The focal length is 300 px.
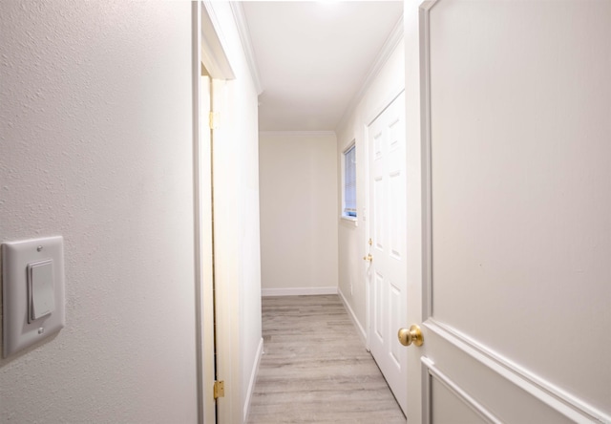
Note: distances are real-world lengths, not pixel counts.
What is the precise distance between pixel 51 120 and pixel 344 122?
366 cm

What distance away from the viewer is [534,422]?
22.3 inches

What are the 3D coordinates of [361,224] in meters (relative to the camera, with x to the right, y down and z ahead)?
(0.57, 0.13, 3.02)

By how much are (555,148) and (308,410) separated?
2046mm

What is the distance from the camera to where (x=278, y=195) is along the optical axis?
14.6 feet

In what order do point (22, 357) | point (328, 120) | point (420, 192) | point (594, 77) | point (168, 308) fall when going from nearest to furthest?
point (22, 357) → point (594, 77) → point (168, 308) → point (420, 192) → point (328, 120)

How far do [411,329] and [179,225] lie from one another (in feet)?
2.53

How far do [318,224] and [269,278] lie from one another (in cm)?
109

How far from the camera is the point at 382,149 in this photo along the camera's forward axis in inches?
89.4

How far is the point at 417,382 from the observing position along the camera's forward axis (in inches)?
37.3

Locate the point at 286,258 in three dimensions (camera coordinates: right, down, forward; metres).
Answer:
(-0.28, 0.70, 4.48)

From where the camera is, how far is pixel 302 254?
450 cm

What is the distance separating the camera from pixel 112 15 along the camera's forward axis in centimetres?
53

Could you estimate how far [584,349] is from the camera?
0.49 m

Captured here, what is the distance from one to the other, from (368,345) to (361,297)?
18.8 inches

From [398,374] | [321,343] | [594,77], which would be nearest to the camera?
[594,77]

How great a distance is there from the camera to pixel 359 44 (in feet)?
6.77

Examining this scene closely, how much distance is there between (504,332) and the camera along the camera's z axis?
635 millimetres

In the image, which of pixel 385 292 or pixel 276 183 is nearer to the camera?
pixel 385 292

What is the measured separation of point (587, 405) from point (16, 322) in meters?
0.81

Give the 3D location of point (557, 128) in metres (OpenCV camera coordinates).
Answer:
(0.44, -0.15, 0.53)

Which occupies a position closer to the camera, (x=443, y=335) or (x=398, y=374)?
(x=443, y=335)

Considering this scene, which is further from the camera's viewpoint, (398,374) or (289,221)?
(289,221)
